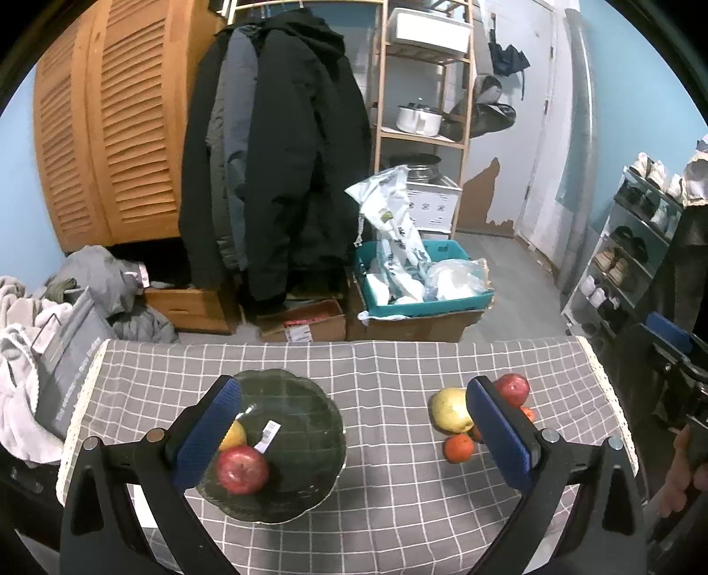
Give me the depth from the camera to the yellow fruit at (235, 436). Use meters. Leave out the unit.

0.323

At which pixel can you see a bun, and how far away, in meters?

not in frame

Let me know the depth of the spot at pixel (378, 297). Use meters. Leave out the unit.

0.695

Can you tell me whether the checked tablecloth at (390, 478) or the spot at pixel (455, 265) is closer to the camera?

checked tablecloth at (390, 478)

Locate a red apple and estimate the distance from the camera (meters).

(242, 469), 0.273 metres

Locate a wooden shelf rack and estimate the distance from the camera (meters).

(421, 111), 0.667 metres

